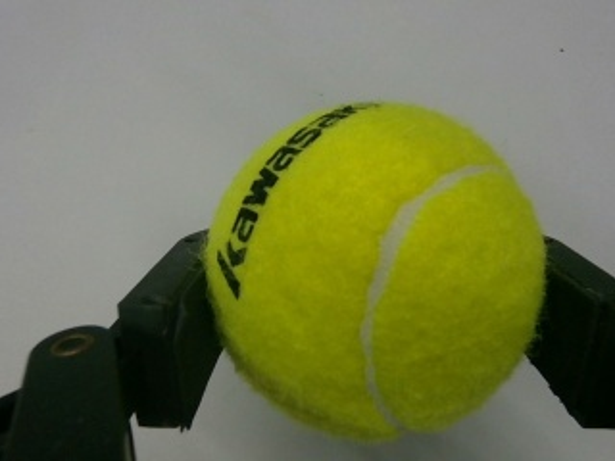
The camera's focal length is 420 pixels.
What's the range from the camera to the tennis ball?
approx. 0.061 metres
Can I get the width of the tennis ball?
approx. 0.058 metres
